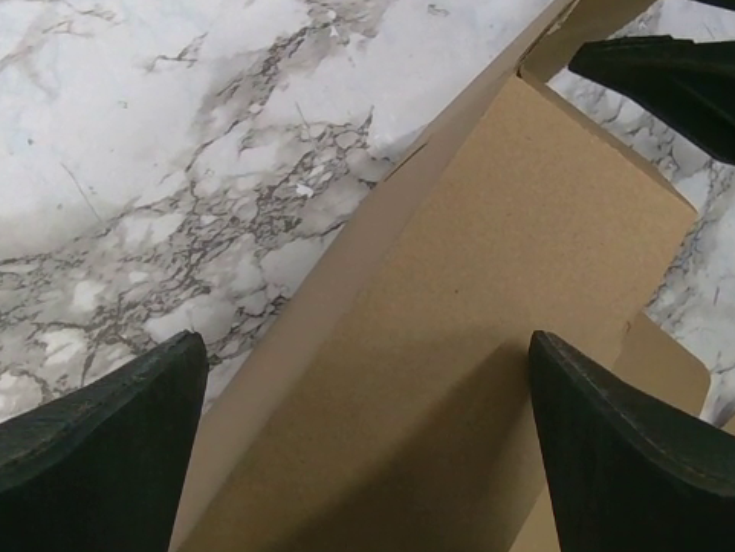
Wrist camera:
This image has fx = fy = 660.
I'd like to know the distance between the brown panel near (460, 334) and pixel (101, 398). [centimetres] 7.9 cm
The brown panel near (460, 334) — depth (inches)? 6.0 in
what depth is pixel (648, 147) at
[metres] 0.389 m
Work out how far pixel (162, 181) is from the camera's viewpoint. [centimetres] 31.5 cm
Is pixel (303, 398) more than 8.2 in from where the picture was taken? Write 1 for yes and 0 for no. 0
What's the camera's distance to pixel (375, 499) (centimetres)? 14.5 cm
